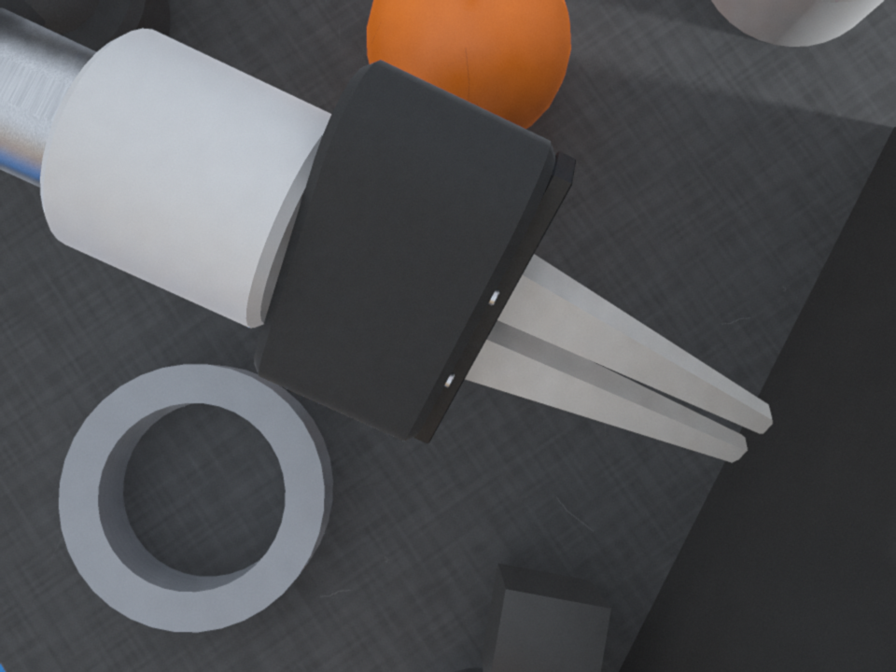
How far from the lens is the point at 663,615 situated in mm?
308

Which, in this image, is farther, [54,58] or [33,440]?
[33,440]

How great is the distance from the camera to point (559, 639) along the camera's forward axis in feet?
0.925

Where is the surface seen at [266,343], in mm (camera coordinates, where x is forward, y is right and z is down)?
(229, -56, 2)

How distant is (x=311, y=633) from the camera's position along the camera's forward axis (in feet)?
1.055

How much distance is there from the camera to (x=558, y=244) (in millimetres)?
333

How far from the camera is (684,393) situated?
0.756 feet

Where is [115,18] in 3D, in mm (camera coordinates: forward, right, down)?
(302, -135, -129)

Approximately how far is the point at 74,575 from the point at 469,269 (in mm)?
241

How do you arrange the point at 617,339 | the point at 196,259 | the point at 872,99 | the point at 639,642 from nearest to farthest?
the point at 196,259
the point at 617,339
the point at 639,642
the point at 872,99

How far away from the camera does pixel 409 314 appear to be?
8.35 inches

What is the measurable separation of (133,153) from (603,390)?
5.99 inches

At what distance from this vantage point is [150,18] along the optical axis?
1.030ft

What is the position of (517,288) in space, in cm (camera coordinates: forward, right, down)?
(21.9, 2.0, -1.4)

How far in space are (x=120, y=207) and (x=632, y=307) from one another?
0.711 feet

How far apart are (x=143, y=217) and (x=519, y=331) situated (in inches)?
4.60

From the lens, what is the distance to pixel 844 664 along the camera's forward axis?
192mm

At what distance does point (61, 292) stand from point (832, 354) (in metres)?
0.323

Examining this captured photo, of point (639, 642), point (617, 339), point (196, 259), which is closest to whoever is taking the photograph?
point (196, 259)

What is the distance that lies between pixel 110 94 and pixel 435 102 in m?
0.085

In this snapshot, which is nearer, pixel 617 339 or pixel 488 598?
pixel 617 339

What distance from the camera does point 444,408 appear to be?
24.8 cm
